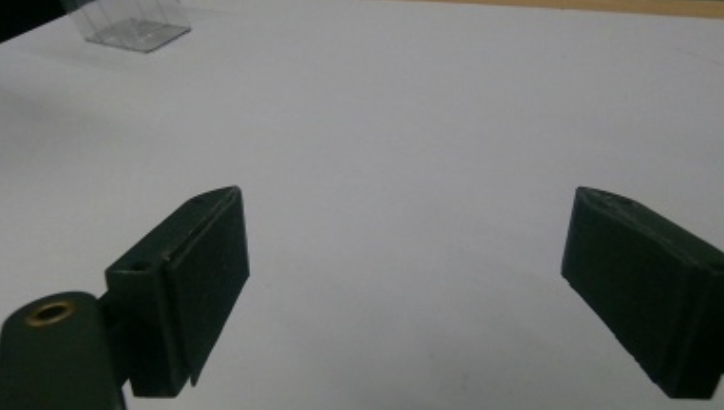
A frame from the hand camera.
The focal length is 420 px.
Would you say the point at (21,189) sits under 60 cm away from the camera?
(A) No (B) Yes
B
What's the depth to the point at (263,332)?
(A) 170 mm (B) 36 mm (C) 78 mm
A
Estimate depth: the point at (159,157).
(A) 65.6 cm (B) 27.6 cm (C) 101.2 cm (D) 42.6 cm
B
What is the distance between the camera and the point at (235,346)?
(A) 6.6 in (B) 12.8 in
A
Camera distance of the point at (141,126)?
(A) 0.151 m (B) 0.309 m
B
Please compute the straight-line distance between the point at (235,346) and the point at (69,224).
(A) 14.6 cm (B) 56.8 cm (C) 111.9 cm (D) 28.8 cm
A
